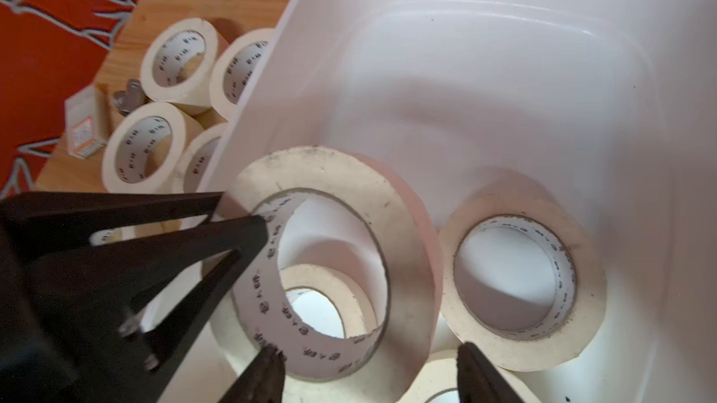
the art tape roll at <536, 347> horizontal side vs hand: right
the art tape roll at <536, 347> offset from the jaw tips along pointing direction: 71 millimetres
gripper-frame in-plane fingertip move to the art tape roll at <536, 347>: right by 111 millimetres, down by 87 millimetres
